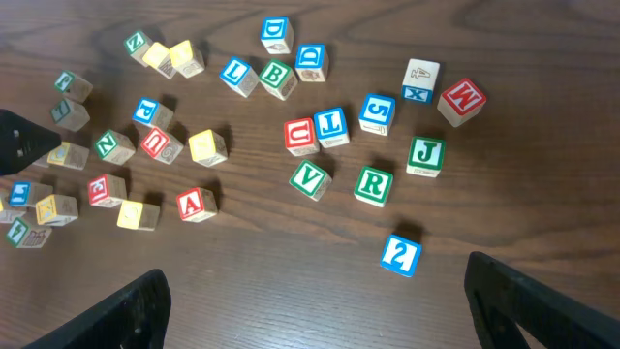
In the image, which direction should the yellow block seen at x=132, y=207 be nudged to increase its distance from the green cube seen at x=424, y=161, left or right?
Left.
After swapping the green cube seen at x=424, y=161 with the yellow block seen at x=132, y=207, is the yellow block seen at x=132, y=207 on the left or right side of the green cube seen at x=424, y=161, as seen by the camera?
Right.
